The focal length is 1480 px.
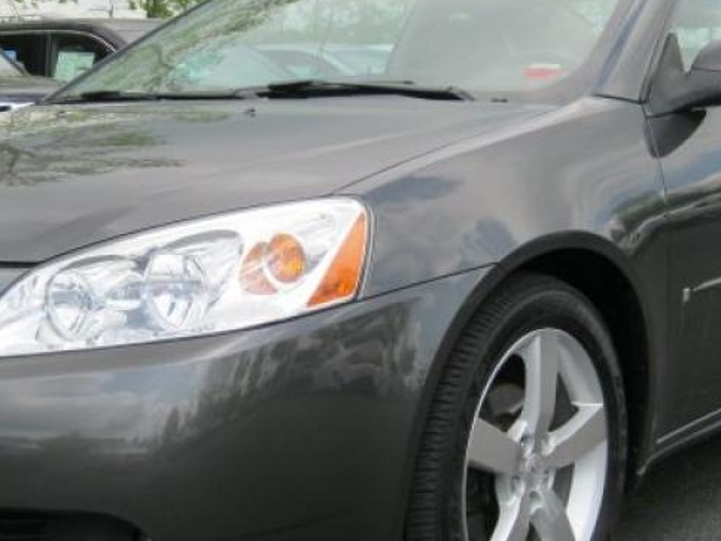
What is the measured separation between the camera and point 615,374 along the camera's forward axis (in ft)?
9.87

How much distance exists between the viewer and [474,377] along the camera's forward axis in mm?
2589

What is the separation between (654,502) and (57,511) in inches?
78.2

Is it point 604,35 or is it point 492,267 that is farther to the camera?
point 604,35

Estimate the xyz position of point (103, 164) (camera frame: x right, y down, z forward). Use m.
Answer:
(-0.48, -0.20, 2.77)

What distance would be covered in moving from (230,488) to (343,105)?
3.66 ft

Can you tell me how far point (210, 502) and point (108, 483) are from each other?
0.16m

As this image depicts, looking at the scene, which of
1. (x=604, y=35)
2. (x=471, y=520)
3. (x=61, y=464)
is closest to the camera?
(x=61, y=464)

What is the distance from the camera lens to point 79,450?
224 centimetres

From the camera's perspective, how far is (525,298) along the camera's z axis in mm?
2721

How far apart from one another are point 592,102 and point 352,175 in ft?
2.49

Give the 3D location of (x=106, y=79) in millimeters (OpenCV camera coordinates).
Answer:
(-678, -508, 3935)

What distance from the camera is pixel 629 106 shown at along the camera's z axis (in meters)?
3.17

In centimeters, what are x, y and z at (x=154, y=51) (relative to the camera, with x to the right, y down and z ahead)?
(-57, -60, 407)

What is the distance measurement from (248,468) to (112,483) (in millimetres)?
210

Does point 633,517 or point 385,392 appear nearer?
point 385,392

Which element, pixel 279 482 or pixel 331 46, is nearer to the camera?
pixel 279 482

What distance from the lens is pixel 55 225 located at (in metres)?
2.47

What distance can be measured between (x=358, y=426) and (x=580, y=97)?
1.06 metres

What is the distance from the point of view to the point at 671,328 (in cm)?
317

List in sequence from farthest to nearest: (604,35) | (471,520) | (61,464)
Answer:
(604,35) → (471,520) → (61,464)

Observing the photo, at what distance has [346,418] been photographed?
2374mm

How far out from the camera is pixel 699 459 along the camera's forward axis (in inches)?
166
